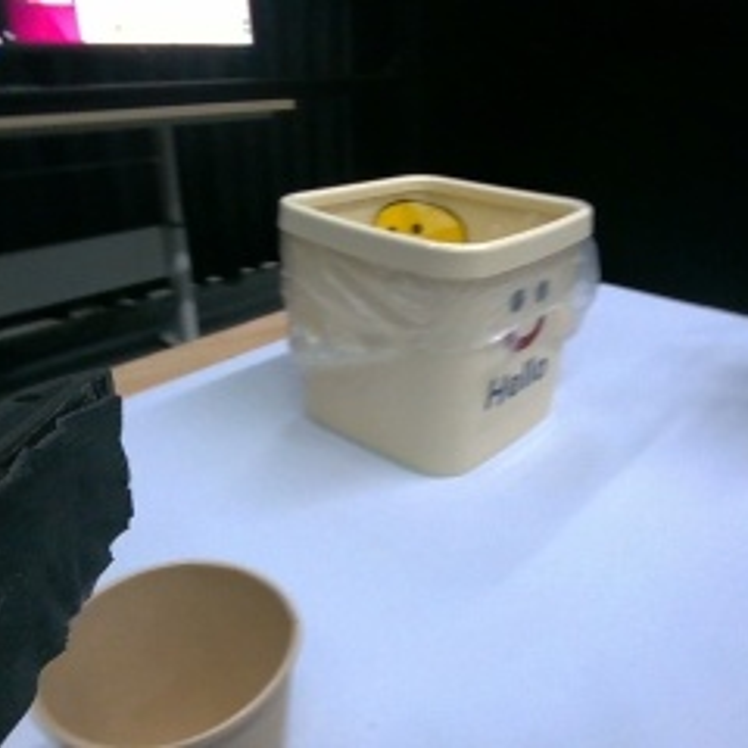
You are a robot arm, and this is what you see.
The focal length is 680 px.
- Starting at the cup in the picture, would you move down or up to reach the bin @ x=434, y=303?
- up
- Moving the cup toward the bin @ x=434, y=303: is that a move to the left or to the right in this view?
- right
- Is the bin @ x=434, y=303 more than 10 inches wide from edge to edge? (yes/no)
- no
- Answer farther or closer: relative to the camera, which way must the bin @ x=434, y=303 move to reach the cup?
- closer
